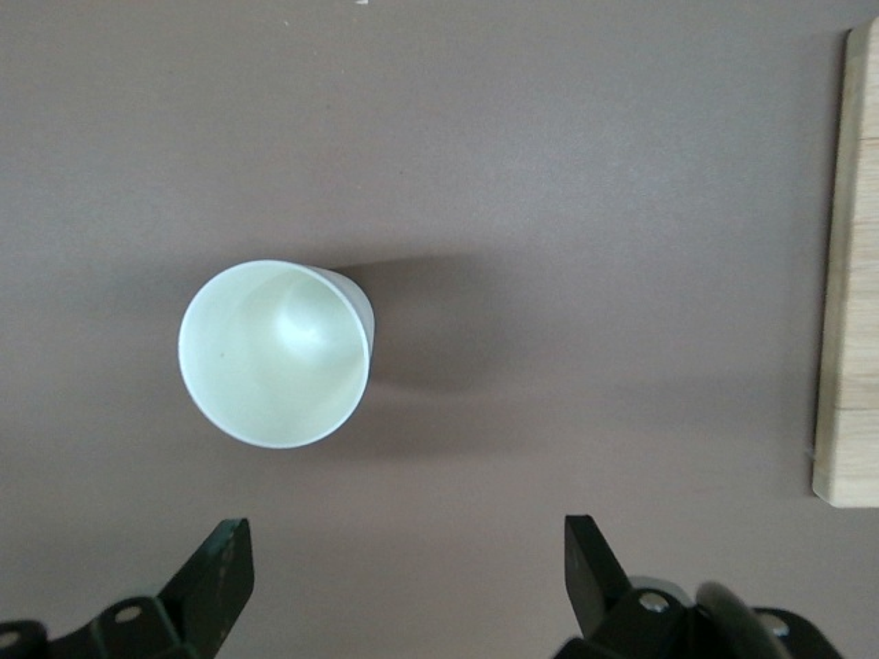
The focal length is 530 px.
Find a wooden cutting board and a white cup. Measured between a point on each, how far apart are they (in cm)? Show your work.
Wooden cutting board: at (846, 433), depth ≈ 27.9 cm
White cup: at (276, 332), depth ≈ 28.8 cm
Difference across the image ≈ 30.9 cm
Depth difference = 28.8 - 27.9 = 0.9 cm
Total distance = sqrt(difference across the image^2 + depth difference^2) = sqrt(30.9^2 + 0.9^2) = 30.9 cm
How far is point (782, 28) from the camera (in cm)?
25.2
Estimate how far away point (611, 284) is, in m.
0.280
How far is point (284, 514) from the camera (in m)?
0.318
